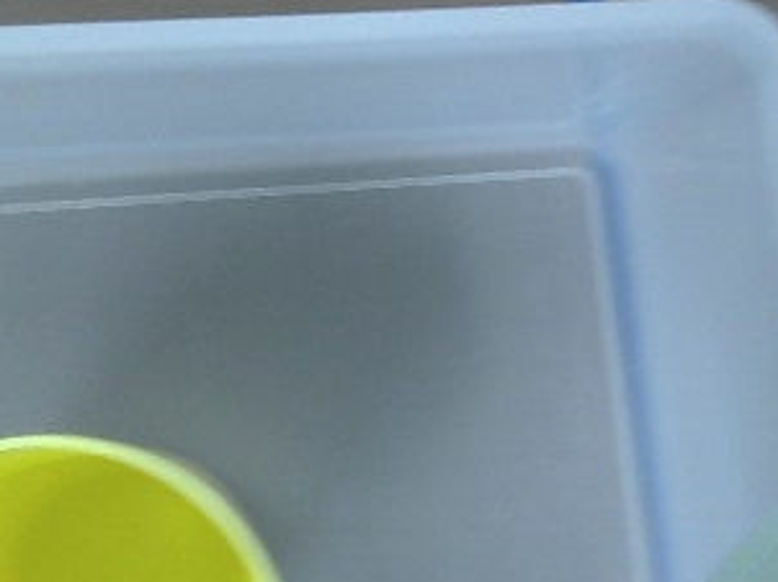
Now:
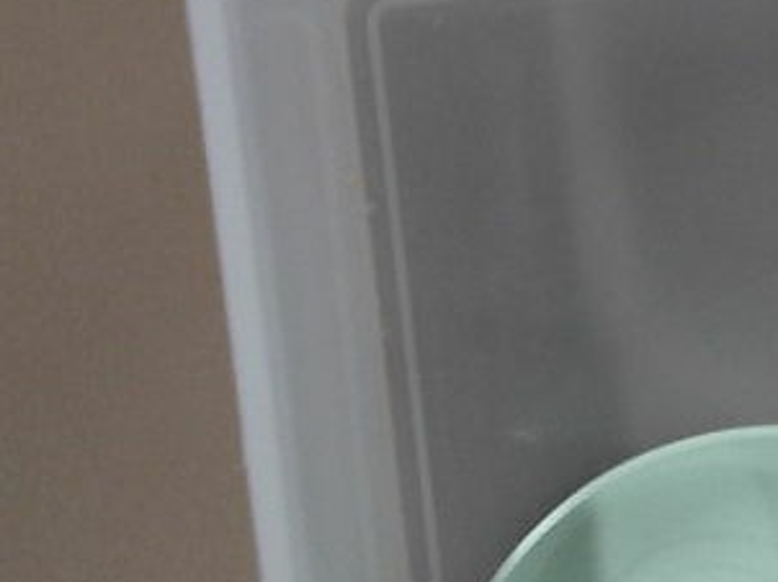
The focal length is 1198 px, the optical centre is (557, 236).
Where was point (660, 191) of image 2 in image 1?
out of view
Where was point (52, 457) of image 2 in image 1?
out of view
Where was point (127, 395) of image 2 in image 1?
out of view
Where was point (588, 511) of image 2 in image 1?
out of view
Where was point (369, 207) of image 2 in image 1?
out of view
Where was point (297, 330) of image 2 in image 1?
out of view
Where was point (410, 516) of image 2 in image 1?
out of view
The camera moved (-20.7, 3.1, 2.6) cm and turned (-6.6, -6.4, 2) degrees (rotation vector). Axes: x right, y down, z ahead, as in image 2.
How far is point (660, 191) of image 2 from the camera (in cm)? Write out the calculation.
In image 1: out of view, so can't triangulate
Depth by eye ≈ 25.9 cm
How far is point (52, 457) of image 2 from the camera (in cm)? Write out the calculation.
In image 1: out of view, so can't triangulate
Depth by eye ≈ 25.1 cm
